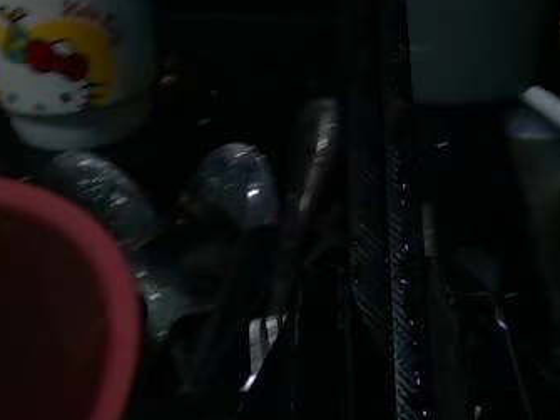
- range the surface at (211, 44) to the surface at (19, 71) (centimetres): 14.7
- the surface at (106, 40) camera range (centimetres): 31.2
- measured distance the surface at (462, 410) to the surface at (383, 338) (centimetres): 1.6
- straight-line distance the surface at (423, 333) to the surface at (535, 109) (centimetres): 32.2
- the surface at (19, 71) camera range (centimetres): 31.2
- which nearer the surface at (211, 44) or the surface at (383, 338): surface at (383, 338)
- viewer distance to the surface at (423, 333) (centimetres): 8.6
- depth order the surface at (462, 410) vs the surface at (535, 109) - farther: surface at (535, 109)
